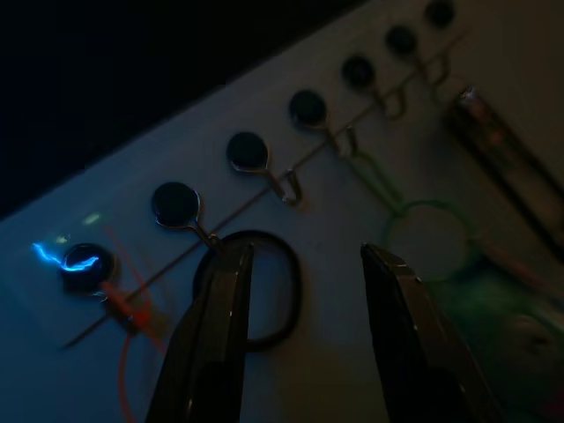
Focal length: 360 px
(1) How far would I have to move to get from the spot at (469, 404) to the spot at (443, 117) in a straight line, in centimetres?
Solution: 17 cm
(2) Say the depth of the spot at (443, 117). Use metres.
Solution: 0.20 m
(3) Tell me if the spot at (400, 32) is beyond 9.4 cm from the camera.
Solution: Yes
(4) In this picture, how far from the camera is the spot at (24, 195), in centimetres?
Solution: 15 cm
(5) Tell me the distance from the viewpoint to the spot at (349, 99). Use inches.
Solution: 8 in
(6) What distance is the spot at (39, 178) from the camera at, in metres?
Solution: 0.15 m
